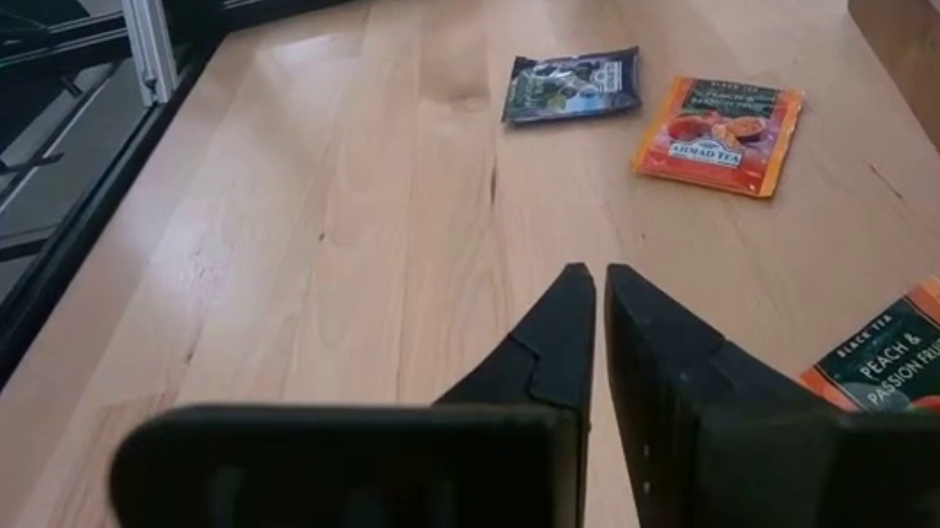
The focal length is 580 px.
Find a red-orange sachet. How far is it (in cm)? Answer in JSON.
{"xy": [717, 137], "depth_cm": 26.9}
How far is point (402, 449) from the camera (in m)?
0.035
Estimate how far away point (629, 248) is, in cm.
23.7
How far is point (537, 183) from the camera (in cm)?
27.8
